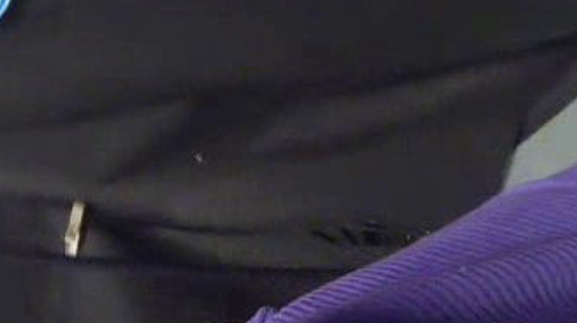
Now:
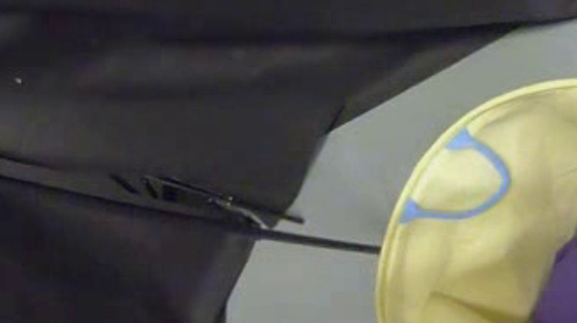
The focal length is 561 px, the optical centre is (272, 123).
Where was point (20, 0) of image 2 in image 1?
[180, 86]
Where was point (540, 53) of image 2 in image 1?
out of view
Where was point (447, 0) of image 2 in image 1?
out of view
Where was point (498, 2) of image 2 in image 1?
out of view
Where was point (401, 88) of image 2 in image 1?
out of view
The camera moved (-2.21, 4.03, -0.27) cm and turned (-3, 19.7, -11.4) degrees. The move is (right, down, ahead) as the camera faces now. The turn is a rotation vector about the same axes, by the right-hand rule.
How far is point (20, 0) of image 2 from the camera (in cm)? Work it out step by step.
Same point in image 1: (180, 86)
Lens distortion: too large to triangulate
Estimated depth: about 67.1 cm
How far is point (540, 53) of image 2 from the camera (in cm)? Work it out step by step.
Same point in image 1: out of view, so can't triangulate
Estimated depth: about 93.1 cm
